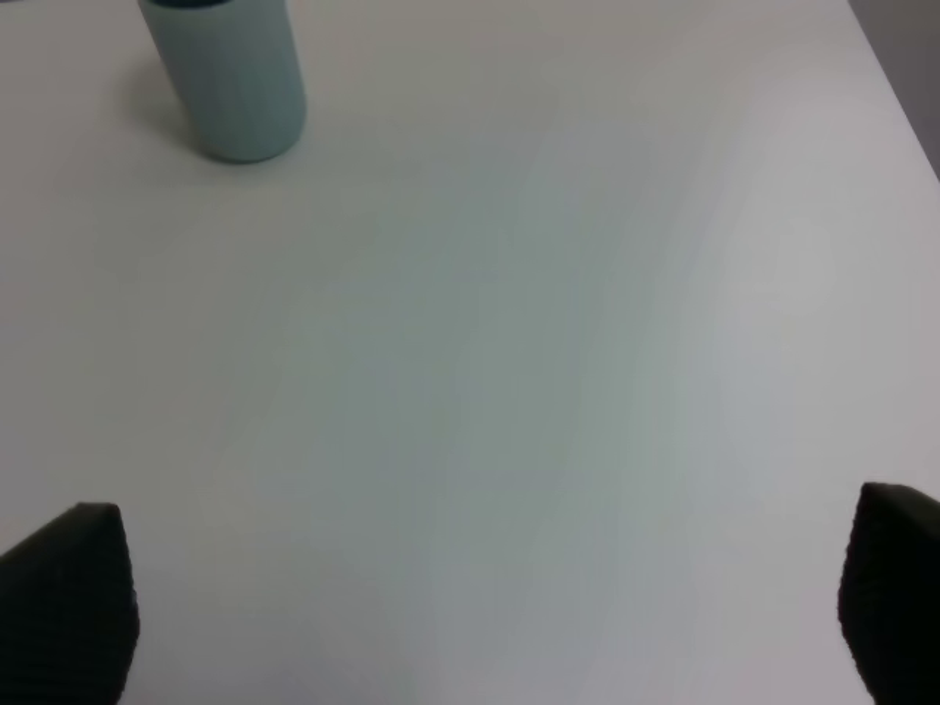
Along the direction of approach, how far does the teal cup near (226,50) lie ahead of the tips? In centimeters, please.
34.3
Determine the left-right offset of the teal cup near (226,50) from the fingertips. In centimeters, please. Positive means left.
10.6
